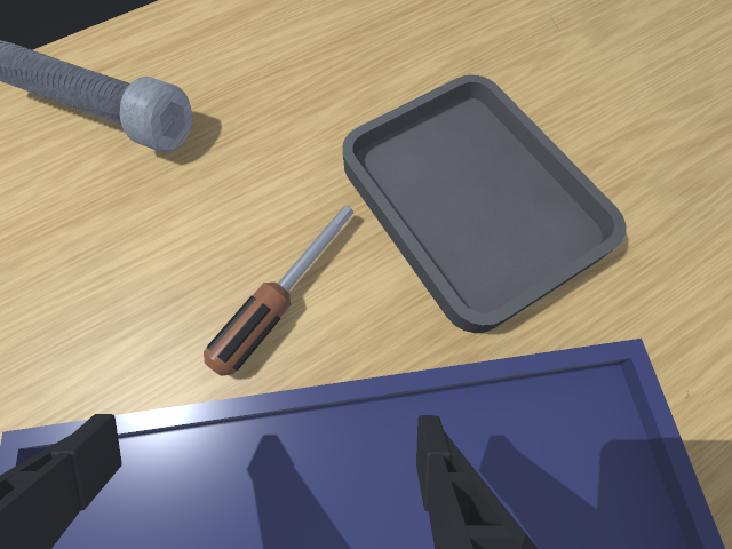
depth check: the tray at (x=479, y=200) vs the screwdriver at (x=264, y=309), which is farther The tray is more distant.
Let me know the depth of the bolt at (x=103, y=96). Roughly 7.4 inches from the viewpoint.
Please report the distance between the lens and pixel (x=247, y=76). 8.7 inches.
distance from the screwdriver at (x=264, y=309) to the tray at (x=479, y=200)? approx 4.2 inches
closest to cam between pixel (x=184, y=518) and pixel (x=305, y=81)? Pixel (x=184, y=518) is the nearer one.
